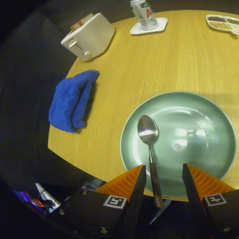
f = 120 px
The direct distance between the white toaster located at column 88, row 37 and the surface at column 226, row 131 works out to 47.0 centimeters.
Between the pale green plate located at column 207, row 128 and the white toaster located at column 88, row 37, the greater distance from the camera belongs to the white toaster.
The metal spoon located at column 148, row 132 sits 21.2 centimeters from the camera.
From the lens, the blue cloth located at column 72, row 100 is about 29.4 centimeters away.
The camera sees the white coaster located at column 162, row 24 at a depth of 30.3 centimeters.
